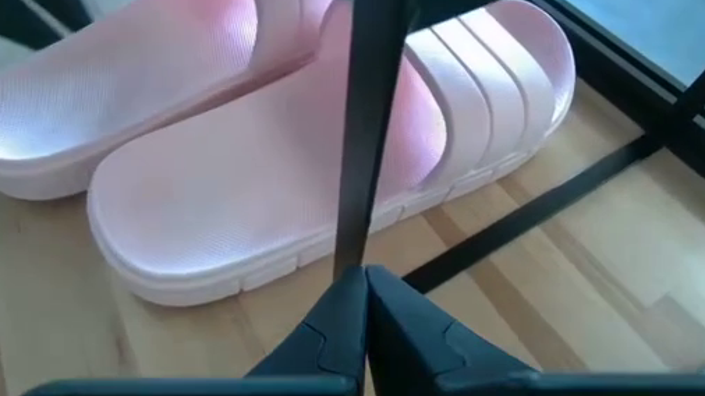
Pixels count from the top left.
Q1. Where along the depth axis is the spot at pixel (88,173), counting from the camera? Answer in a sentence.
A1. The distance between the camera and the spot at pixel (88,173) comes out to 19.3 cm.

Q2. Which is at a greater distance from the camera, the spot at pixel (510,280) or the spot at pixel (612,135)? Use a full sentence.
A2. In terms of distance to the camera, between the spot at pixel (510,280) and the spot at pixel (612,135) the larger belongs to the spot at pixel (612,135).

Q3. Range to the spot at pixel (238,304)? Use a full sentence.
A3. Relative to the camera, the spot at pixel (238,304) sits at a depth of 18.2 cm.

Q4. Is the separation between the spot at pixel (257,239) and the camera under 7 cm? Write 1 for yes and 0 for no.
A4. 0

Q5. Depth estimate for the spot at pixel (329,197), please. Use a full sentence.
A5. From the lens, the spot at pixel (329,197) is about 18.4 cm away.

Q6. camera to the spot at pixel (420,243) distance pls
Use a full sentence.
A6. The spot at pixel (420,243) lies at roughly 20.6 cm from the camera.

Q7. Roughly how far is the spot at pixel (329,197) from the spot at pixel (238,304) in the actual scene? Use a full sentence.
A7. The real-world distance between the spot at pixel (329,197) and the spot at pixel (238,304) is approximately 5.7 cm.

